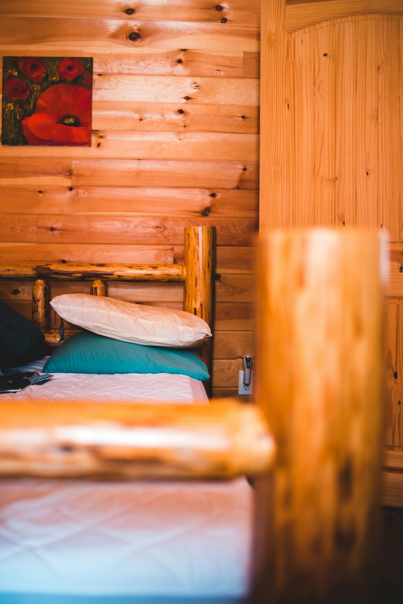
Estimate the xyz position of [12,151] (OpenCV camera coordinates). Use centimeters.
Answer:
(-100, -80, 205)

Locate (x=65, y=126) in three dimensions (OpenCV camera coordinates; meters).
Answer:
(-0.71, -0.92, 2.03)

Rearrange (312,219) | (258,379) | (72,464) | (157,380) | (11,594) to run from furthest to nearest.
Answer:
(312,219) → (157,380) → (11,594) → (258,379) → (72,464)

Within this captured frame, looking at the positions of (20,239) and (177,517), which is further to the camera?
(20,239)

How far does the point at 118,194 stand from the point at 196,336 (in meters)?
0.98

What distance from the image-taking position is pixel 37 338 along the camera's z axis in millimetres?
1613

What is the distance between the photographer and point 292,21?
1754 mm

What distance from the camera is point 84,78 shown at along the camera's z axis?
6.65 ft

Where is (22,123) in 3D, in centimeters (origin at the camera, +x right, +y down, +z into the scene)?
(-93, -93, 203)

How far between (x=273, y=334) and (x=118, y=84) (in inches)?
81.1

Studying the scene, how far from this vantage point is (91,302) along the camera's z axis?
1562 millimetres

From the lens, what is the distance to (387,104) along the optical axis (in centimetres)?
170

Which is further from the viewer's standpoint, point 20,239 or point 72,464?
point 20,239

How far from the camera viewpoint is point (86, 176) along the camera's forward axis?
2.06m

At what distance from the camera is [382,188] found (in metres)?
1.71

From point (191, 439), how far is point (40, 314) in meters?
1.75

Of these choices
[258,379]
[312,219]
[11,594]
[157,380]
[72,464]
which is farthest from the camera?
[312,219]

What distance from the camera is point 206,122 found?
2072 mm

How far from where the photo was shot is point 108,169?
2.06 m

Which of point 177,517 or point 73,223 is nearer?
point 177,517

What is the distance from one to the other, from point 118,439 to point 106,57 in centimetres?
222

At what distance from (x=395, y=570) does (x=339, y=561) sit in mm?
1083

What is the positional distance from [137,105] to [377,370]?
6.70ft
